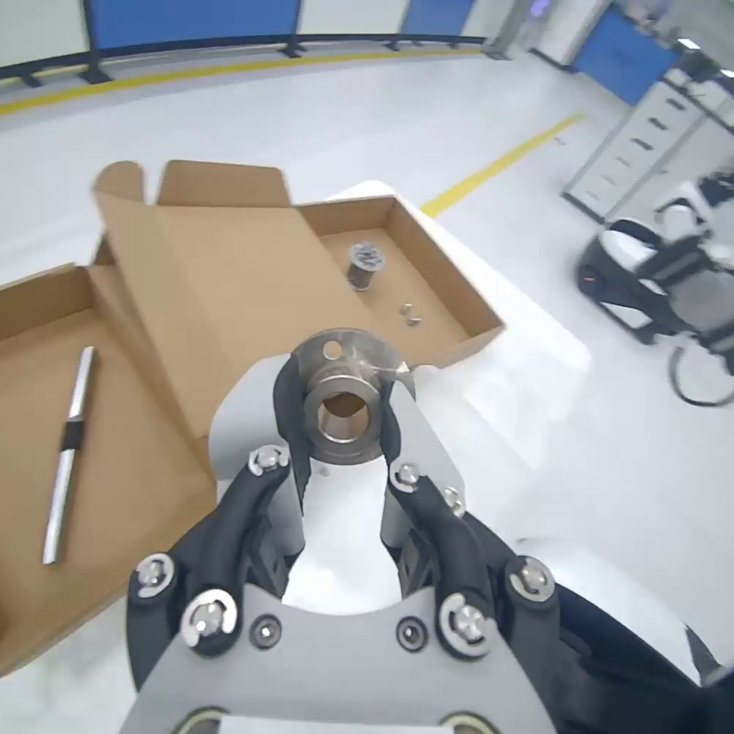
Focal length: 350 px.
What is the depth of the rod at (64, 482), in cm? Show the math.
Real size ≈ 23.3 cm
Opposite edges: (50, 565), (88, 346)
Size in pixels = √((88 − 50)² + (565 − 346)²) = 222 px
Distance from the camera = focal length × real size / size in pixels = 350 × 23.3 / 222 = 36.7 cm
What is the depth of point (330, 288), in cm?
47.2
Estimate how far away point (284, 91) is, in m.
2.06
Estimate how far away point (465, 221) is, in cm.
188.4
